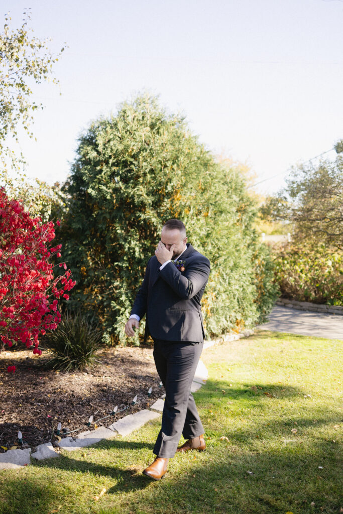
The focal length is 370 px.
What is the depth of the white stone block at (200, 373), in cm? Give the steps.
Endpoints: (202, 361), (196, 382)
True size ≈ 31.4 cm
Apparent size = √((202 - 196)² + (382 - 361)²) = 22 px
Distance = focal length × true size / apparent size = 370 × 31.4 / 22 = 528.1 cm
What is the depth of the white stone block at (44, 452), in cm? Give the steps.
Endpoints: (31, 457), (56, 451)
True size ≈ 21.5 cm
Apparent size = √((56 - 31)² + (457 - 451)²) = 26 px
Distance = focal length × true size / apparent size = 370 × 21.5 / 26 = 306.0 cm
